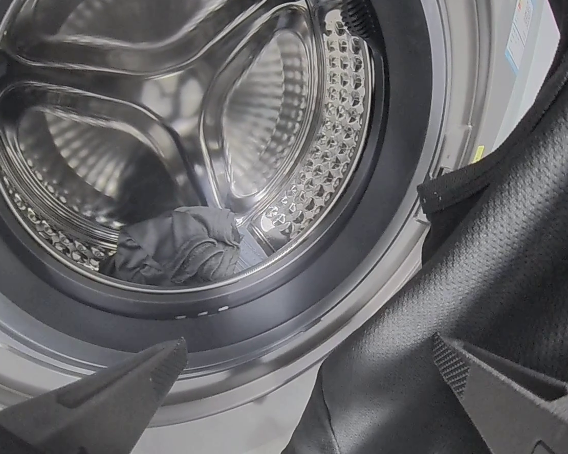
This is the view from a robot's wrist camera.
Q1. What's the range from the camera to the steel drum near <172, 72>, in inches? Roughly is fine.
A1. About 12 inches from the camera.

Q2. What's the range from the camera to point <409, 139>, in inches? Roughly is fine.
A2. About 8 inches from the camera.

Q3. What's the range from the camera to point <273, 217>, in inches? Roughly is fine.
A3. About 19 inches from the camera.

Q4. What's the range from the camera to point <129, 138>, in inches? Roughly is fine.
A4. About 13 inches from the camera.

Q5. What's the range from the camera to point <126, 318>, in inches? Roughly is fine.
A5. About 7 inches from the camera.

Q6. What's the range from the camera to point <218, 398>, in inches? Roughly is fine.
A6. About 9 inches from the camera.

